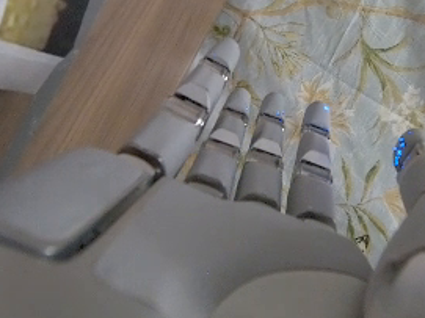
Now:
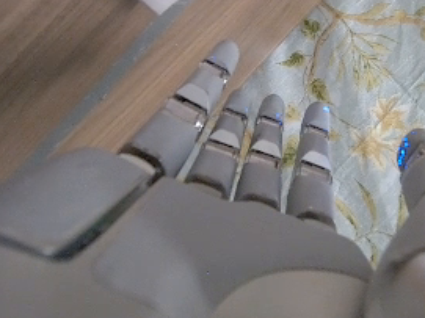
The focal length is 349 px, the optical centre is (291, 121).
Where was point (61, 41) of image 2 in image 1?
out of view
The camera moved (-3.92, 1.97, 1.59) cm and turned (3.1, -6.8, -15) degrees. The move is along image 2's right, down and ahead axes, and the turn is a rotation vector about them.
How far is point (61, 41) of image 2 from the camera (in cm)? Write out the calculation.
In image 1: out of view, so can't triangulate
Estimated depth ≈ 19.1 cm
